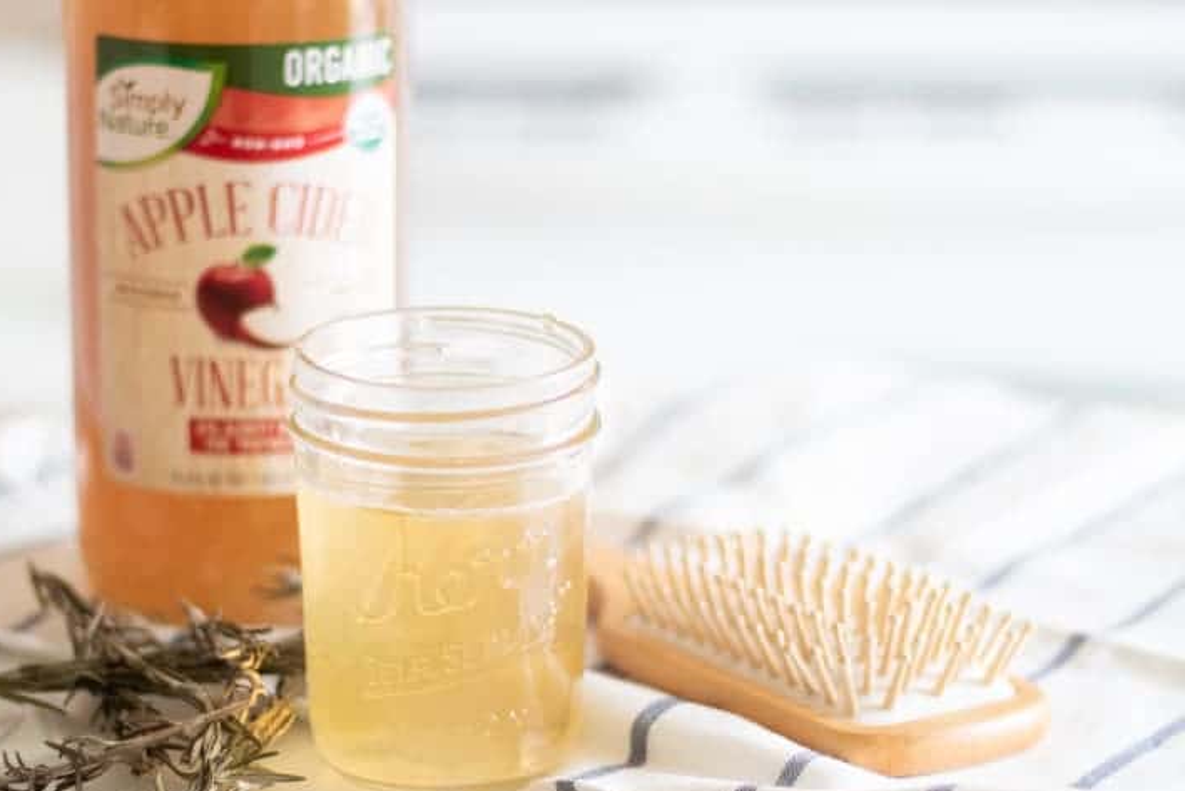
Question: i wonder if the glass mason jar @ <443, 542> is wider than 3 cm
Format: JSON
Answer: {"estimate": true}

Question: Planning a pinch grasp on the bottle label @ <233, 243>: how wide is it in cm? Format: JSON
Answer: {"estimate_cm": 7.7}

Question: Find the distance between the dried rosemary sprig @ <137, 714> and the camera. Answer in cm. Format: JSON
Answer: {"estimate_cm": 77.7}

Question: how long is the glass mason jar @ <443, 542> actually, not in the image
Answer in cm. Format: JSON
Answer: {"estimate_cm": 11.0}

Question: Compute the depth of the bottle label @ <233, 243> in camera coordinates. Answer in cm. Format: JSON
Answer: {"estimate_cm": 82.7}

